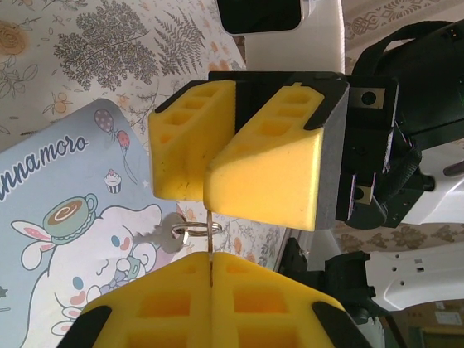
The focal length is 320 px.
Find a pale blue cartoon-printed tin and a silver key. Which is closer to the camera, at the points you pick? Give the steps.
Pale blue cartoon-printed tin: at (39, 223), depth ~ 17.3 cm
Silver key: at (171, 242), depth ~ 24.9 cm
Depths: 17.3 < 24.9
Answer: pale blue cartoon-printed tin
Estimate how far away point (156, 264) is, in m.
0.23
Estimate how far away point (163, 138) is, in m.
0.12
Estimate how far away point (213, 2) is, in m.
0.61
